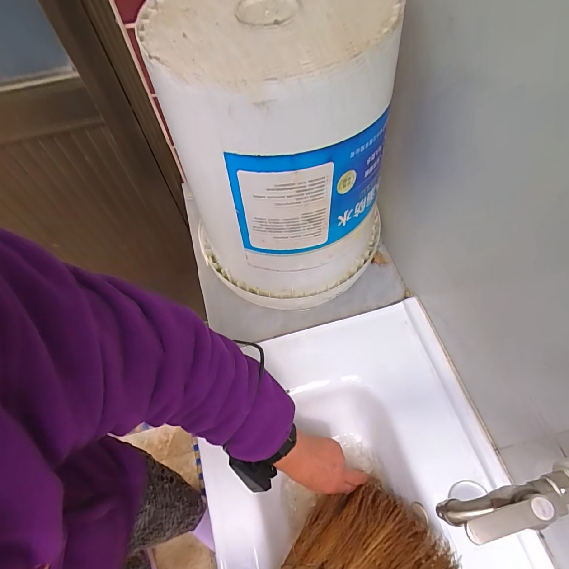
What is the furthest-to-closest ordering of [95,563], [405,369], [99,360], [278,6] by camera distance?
[405,369], [278,6], [95,563], [99,360]

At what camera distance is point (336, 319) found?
0.596 metres

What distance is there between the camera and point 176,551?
1047 millimetres

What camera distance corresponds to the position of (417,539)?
39.9 centimetres

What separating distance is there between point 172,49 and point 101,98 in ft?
1.184

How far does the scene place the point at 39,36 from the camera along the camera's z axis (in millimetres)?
565

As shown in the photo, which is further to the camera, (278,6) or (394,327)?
(394,327)

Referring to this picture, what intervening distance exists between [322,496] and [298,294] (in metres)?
0.323

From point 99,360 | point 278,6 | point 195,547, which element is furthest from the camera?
point 195,547

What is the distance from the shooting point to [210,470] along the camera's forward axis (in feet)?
1.696

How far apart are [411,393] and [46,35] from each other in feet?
2.534

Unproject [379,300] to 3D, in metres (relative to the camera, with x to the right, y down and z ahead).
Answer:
(0.167, 0.032, 0.610)

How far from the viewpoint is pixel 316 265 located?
520 millimetres

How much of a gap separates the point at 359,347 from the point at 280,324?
0.455 feet

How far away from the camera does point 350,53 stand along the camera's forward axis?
32.2cm

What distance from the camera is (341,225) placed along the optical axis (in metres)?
0.476

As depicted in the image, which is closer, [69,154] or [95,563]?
[95,563]

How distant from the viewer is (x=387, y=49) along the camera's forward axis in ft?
1.129

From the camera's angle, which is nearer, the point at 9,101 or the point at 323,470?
the point at 323,470

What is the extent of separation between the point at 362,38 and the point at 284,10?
10.5 cm

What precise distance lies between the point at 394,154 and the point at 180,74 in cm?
35.4

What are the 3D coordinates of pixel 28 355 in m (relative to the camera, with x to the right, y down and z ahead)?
(-0.122, 0.034, 0.163)

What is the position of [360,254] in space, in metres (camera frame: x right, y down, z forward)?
(0.126, -0.047, 0.584)
